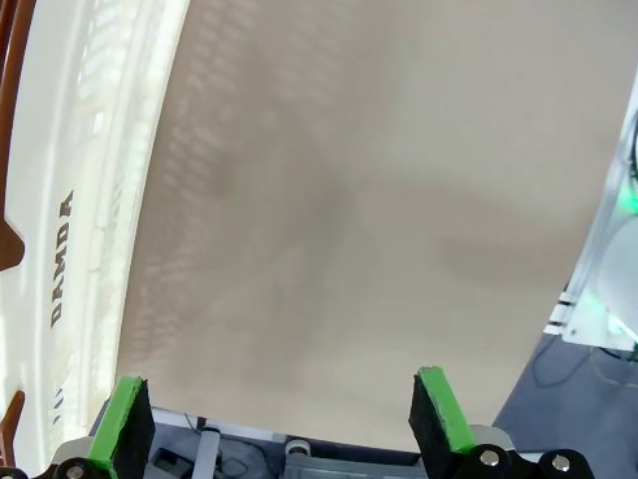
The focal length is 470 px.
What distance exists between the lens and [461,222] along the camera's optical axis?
0.348 m

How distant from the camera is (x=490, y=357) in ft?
1.292

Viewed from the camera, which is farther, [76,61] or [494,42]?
[494,42]

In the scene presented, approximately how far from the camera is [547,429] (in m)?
1.621

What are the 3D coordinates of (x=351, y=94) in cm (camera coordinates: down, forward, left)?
(-9.9, 31.1, -2.3)

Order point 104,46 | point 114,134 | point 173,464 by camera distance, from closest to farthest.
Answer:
point 104,46, point 114,134, point 173,464

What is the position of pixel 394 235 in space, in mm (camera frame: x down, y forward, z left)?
(-3, 348, -56)

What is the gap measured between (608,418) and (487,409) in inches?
68.50

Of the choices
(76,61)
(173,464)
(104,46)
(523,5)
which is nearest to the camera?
(76,61)

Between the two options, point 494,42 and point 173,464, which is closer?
point 494,42

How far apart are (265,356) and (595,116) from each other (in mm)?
334

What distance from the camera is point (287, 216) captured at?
0.339 meters

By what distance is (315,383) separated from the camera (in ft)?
1.286

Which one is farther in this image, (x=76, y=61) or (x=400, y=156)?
(x=400, y=156)

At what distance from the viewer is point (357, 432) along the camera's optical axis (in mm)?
415

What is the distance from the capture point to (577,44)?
0.992 feet

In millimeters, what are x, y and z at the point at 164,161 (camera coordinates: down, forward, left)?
(-56, 319, 109)

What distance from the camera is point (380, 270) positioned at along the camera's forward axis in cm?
35.8

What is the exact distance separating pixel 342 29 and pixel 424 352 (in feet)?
0.865

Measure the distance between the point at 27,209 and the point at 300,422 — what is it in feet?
1.081

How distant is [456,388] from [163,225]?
29.1 cm

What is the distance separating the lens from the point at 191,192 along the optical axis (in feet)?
1.076

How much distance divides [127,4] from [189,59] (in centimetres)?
11.2
